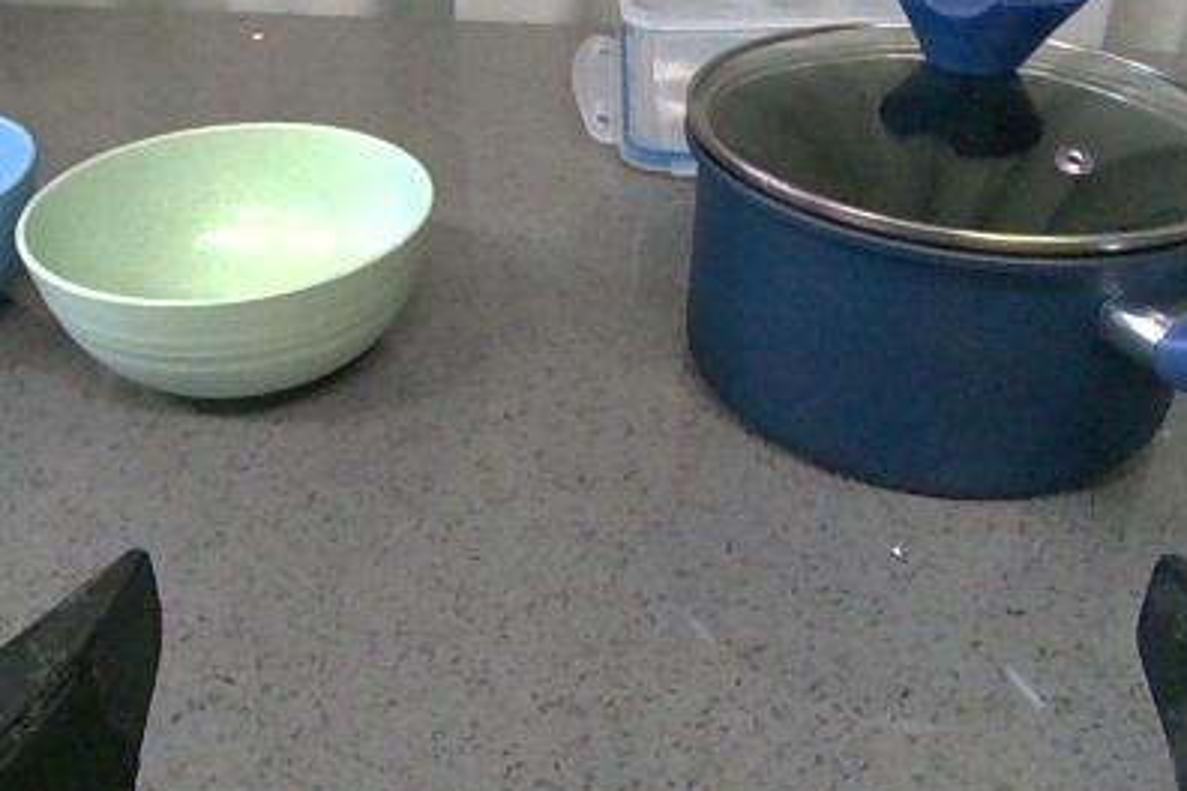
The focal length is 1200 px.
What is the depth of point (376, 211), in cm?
43.3
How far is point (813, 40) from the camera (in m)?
0.417
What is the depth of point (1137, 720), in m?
0.278
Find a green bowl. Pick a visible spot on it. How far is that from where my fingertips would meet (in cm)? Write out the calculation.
Where the fingertips would meet: pixel (622, 585), depth ~ 10.0 cm
Green bowl: pixel (232, 259), depth ~ 44.3 cm
Ahead = object depth - fingertip depth = 44.3 - 10.0 = 34.3 cm
Right of the fingertips ~ -11.8 cm
Down from the fingertips ~ -4.4 cm
Distance = sqrt(ahead**2 + right**2 + down**2) = sqrt(34.3**2 + (-11.8)**2 + (-4.4)**2) = 36.5 cm
